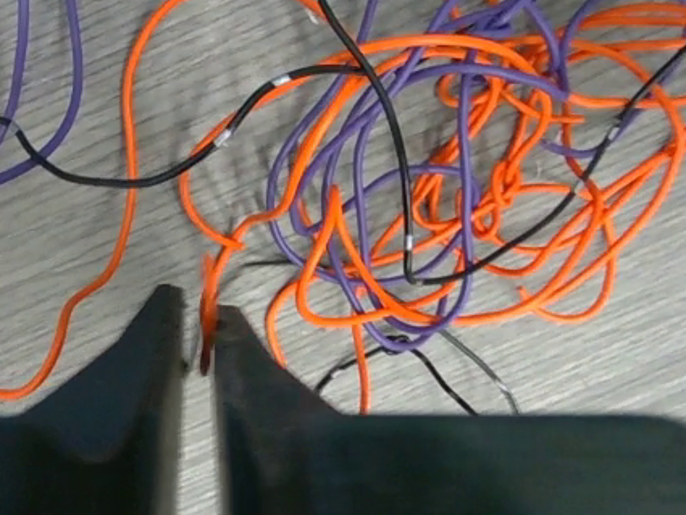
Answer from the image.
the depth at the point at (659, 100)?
Approximately 18.0 cm.
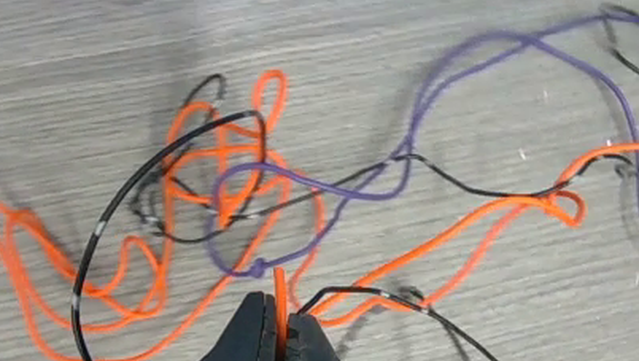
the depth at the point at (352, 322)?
Approximately 25.1 cm.
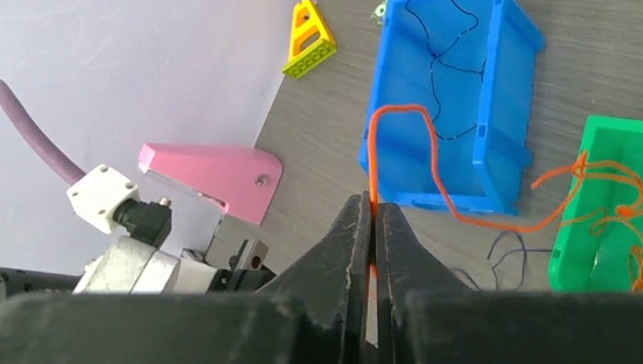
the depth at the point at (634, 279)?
Approximately 42.4 cm.
